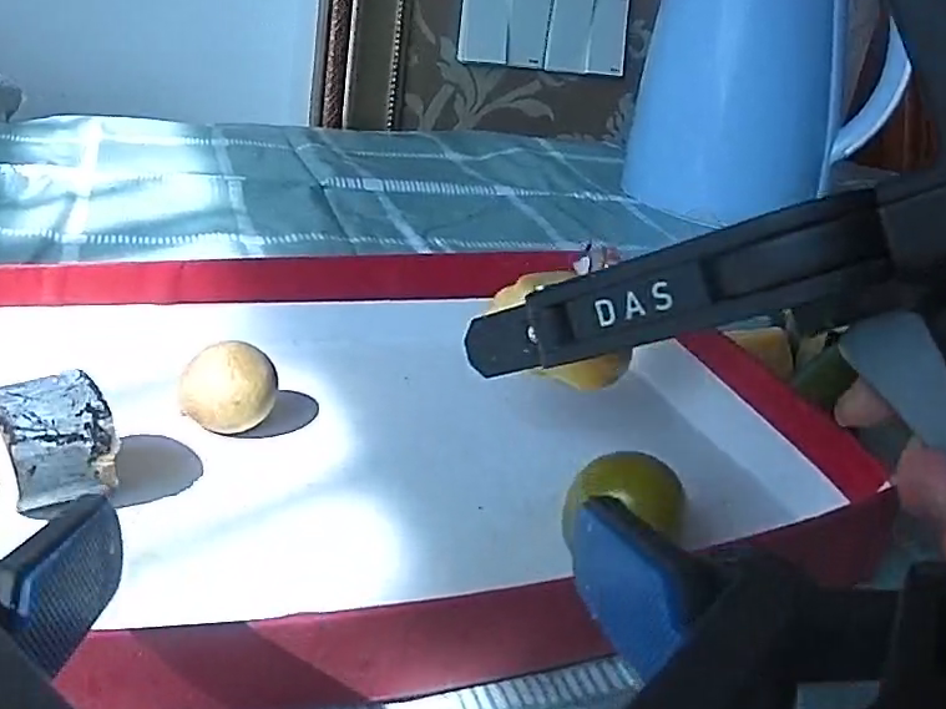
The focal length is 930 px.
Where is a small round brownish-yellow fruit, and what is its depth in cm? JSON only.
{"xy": [229, 378], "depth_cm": 28.1}
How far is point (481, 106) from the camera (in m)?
0.862
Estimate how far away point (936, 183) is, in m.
0.158
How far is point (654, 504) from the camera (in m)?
0.227
